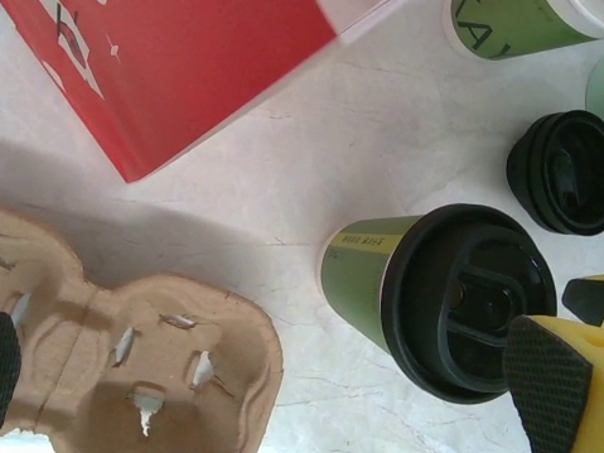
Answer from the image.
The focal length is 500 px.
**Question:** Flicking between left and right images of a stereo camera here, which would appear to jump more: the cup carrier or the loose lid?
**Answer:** the cup carrier

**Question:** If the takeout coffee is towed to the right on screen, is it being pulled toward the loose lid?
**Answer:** yes

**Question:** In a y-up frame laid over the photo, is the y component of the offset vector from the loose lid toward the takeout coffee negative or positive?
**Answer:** negative

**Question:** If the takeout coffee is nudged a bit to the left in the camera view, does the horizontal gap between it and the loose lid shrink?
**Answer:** no

